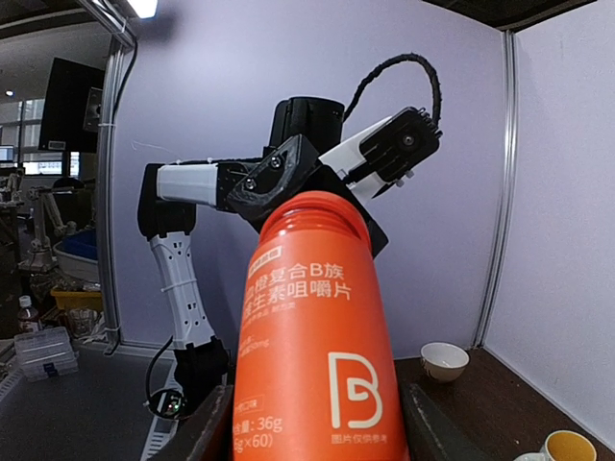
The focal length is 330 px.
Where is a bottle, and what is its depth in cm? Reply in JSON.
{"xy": [317, 398], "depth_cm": 6.9}
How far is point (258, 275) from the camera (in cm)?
10.7
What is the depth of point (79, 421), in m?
0.406
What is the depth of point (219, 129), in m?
0.655
